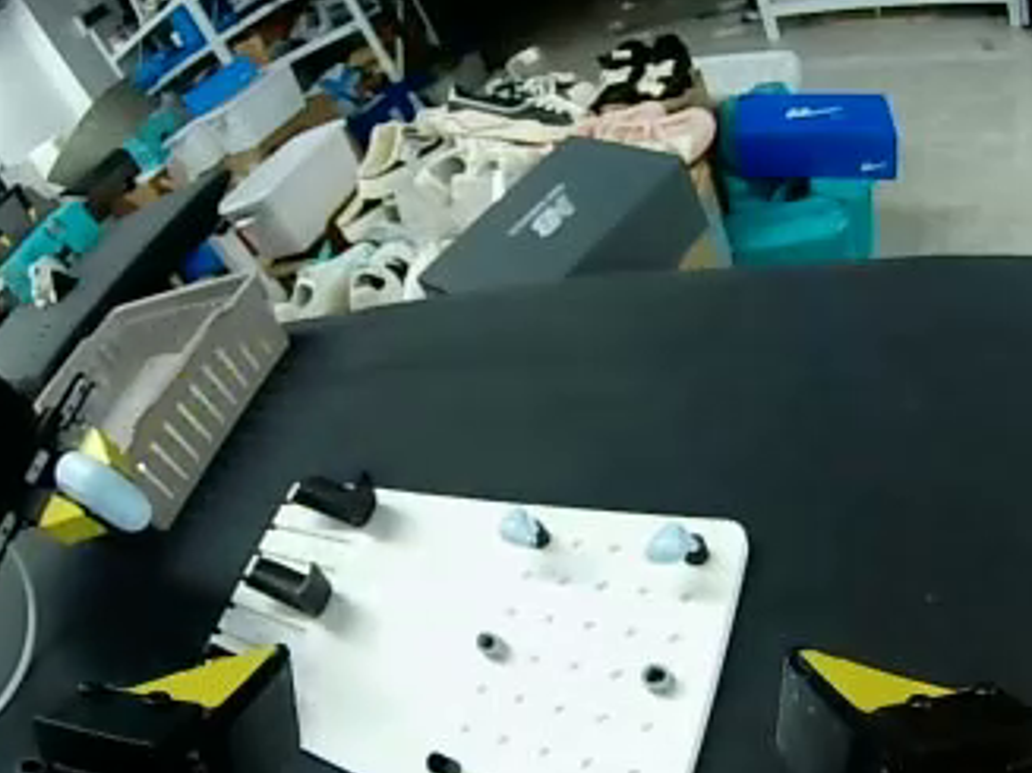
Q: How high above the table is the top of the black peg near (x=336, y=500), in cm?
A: 3.6 cm
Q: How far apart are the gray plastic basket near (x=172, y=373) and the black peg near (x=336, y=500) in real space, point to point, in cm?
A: 22.2 cm
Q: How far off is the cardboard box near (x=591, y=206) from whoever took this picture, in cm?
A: 78.5 cm
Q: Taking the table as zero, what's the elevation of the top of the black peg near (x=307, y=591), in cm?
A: 3.9 cm
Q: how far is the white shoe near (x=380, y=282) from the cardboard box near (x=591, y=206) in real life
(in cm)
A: 36.4 cm
